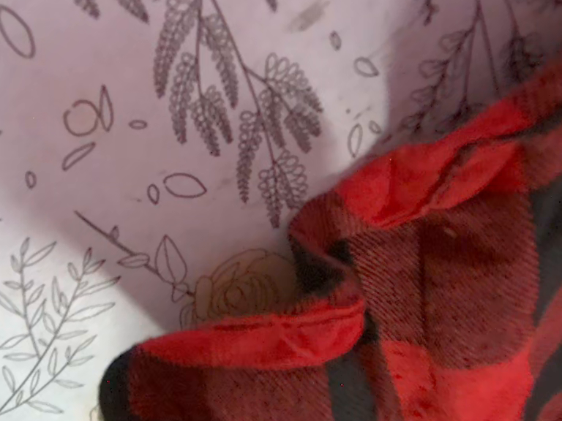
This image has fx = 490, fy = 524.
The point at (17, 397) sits 10 centimetres from the camera.
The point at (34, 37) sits 7 centimetres from the camera.
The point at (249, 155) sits 9 centimetres from the camera.
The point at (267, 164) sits 10 centimetres from the camera.
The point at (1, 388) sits 10 centimetres from the camera.
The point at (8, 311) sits 9 centimetres from the camera.
